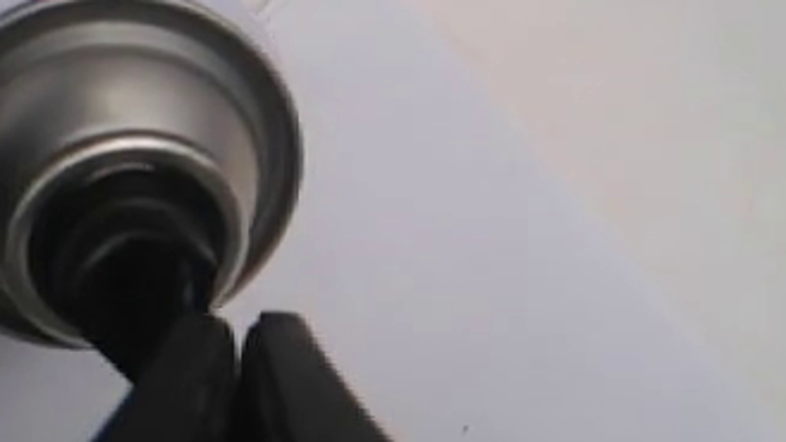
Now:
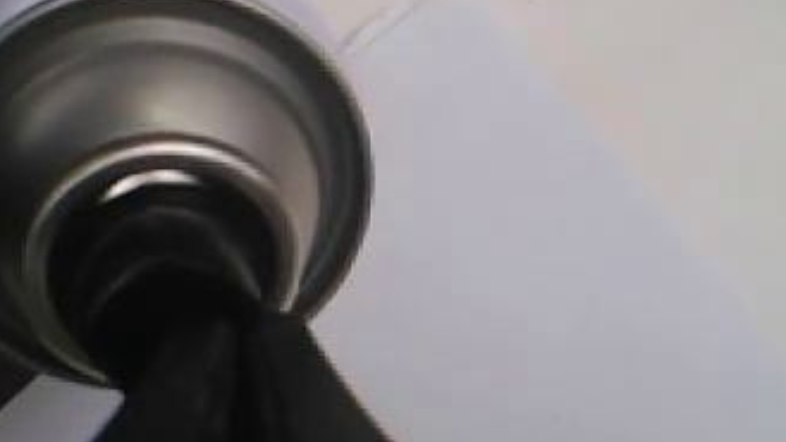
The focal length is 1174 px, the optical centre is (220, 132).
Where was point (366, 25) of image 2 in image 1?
out of view
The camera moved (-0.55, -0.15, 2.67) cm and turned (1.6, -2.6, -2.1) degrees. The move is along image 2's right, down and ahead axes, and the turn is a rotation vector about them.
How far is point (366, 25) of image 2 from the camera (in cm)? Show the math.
Match in image 1: out of view, so can't triangulate
Estimated depth: about 29.8 cm
